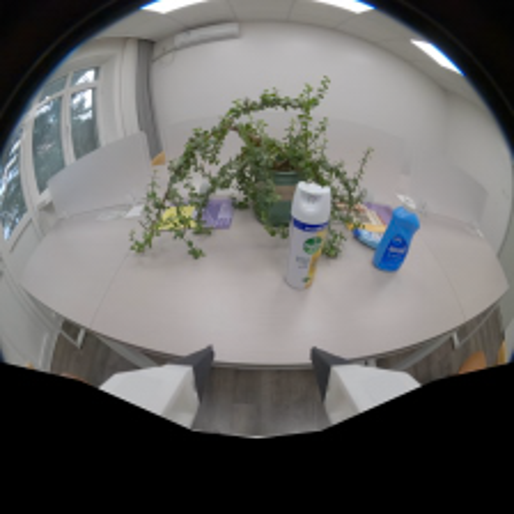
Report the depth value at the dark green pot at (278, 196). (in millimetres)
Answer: 398 mm.
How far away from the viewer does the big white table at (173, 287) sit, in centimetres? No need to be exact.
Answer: 41 cm.
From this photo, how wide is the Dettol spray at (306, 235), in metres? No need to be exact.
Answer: 0.06 m.
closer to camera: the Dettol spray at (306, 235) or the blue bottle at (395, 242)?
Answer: The Dettol spray.
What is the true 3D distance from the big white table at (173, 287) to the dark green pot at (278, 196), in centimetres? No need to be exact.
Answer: 30 cm.
